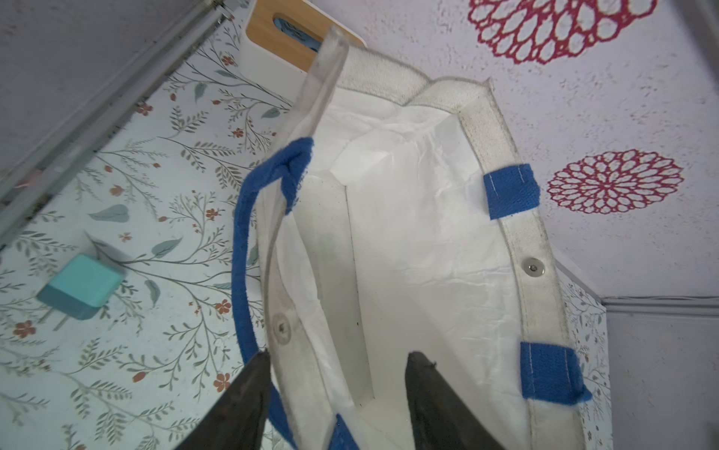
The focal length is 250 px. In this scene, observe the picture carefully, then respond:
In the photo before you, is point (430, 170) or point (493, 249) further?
point (430, 170)

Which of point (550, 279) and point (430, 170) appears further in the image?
point (430, 170)

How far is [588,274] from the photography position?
0.70m

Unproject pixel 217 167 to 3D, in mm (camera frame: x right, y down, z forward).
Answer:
(-160, -67, 324)

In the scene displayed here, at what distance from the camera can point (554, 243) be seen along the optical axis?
0.65 meters

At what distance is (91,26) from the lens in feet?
0.91

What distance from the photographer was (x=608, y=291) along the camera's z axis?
73.1 centimetres

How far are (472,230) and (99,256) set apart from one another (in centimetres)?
37.0

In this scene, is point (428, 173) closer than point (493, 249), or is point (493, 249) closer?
point (493, 249)

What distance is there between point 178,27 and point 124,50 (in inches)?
2.94

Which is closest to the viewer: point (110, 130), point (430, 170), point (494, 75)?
point (430, 170)

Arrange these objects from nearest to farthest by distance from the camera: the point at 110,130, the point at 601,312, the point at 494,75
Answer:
the point at 110,130 < the point at 494,75 < the point at 601,312

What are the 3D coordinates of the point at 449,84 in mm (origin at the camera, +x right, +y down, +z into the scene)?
(79, -96, 185)

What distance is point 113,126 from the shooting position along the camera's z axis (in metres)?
0.29

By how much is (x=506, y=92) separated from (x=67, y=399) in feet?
2.09

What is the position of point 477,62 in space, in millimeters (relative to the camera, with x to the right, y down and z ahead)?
(204, -227, 377)

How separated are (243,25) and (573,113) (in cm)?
49.4

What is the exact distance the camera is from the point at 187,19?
1.161ft

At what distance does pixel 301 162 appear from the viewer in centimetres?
12.8

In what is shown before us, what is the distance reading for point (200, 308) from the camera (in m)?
0.28

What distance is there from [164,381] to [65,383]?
7.8cm

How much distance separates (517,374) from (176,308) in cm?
32.7

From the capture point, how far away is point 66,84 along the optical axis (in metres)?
0.28
